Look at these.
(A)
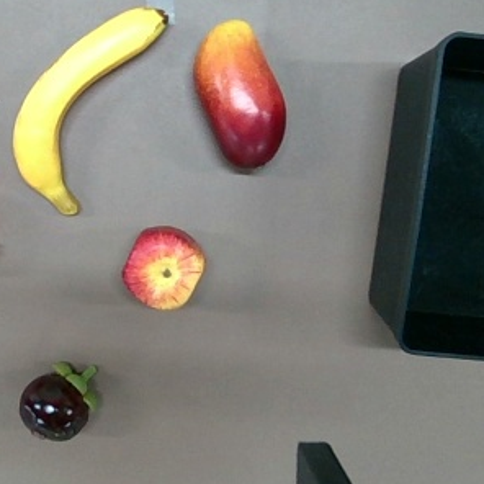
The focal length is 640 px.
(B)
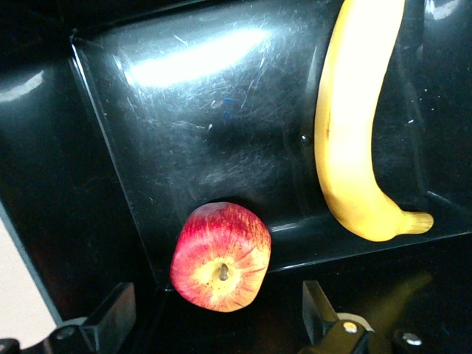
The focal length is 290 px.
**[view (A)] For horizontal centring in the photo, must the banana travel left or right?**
right

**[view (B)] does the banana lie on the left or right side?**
right

